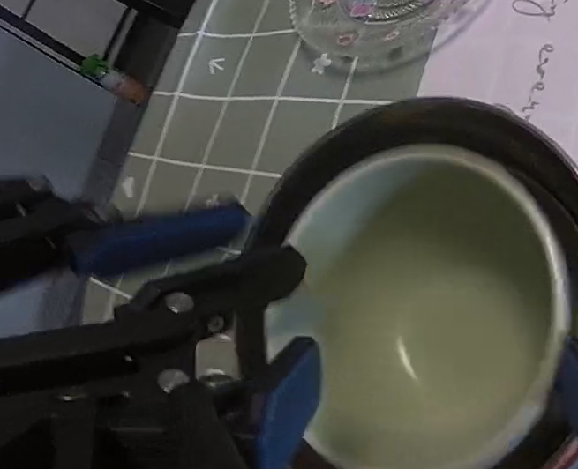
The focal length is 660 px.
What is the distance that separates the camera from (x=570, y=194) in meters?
0.149

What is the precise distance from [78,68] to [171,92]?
5.108ft

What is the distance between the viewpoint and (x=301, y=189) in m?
0.197

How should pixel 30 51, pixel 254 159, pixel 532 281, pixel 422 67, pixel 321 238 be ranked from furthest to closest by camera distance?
1. pixel 30 51
2. pixel 254 159
3. pixel 422 67
4. pixel 321 238
5. pixel 532 281

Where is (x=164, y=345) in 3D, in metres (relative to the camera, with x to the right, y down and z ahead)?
(-0.028, 0.024, 0.145)

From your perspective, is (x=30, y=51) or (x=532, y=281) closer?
(x=532, y=281)

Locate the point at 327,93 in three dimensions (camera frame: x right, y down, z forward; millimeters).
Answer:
(21, -80, 373)

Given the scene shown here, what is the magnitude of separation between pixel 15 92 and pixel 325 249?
5.784 ft

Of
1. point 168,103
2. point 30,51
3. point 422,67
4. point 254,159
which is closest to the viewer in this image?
point 422,67

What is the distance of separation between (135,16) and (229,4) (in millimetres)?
1710

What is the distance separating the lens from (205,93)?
1.478 feet

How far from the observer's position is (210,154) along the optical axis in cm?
42.5

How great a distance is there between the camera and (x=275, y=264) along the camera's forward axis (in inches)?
7.25

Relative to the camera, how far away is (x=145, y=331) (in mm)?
146

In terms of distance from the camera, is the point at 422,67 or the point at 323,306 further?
the point at 422,67

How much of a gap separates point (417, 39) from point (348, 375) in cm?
21.7

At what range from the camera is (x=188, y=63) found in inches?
18.55

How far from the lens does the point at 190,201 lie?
424 millimetres

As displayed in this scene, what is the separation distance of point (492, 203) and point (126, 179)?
14.33 inches

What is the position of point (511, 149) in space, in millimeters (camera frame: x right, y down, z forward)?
(56, -22, 161)

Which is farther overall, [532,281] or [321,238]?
[321,238]

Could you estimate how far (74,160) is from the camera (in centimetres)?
188.9

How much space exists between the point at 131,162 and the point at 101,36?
1.609 m
